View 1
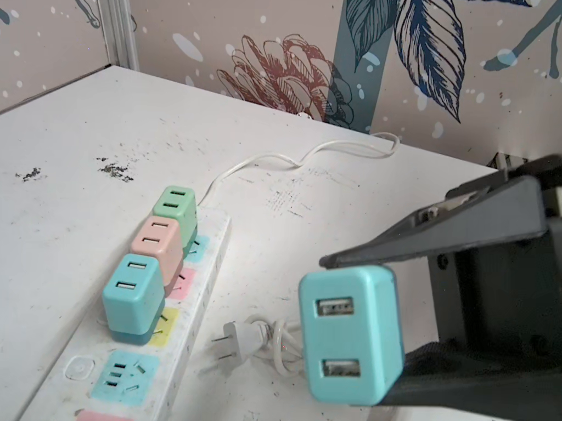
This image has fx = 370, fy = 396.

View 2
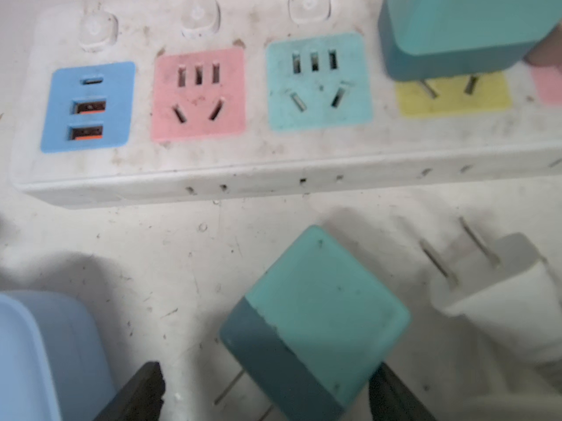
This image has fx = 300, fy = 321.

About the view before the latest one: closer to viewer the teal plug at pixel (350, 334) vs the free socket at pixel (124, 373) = the teal plug
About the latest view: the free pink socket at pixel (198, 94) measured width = 3.4 cm
